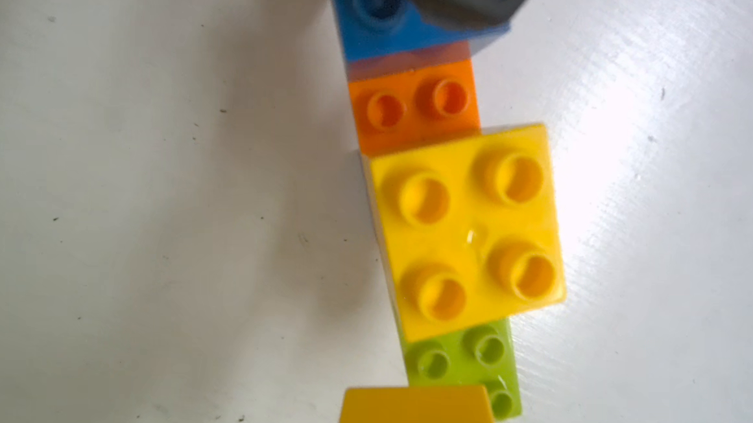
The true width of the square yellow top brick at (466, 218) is 38 mm.
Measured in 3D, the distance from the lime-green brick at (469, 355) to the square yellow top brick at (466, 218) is 38 mm.
